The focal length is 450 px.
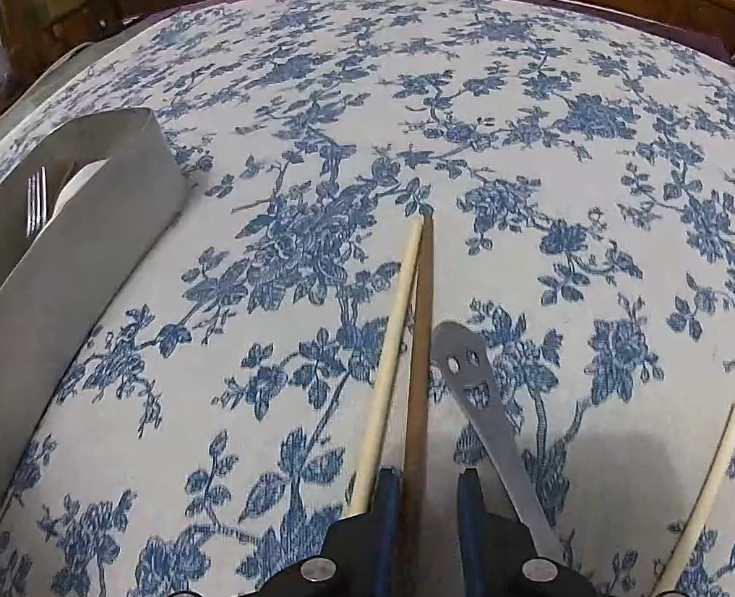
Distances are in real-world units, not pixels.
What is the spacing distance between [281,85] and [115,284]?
0.638 feet

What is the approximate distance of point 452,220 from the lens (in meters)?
0.19

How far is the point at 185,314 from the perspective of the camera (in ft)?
0.58

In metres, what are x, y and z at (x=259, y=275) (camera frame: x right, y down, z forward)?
(-0.045, -0.011, 0.184)

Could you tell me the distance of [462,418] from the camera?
0.438 feet

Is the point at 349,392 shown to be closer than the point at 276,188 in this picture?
Yes

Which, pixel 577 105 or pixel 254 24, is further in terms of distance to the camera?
pixel 254 24

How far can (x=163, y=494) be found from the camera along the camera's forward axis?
131mm

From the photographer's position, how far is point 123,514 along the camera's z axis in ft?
0.42

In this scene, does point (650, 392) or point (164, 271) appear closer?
point (650, 392)

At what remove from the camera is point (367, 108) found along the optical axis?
0.26 meters

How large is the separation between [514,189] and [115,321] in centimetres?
19.3

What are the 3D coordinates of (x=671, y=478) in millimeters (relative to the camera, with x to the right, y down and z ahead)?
(97, 54, 109)

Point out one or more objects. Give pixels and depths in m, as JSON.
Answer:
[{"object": "brown chopstick", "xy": [420, 351], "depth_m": 0.150}]

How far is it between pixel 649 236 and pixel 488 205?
76 millimetres

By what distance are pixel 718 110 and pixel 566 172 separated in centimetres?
20.6

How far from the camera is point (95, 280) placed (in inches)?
7.10

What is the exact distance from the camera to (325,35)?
0.37 metres
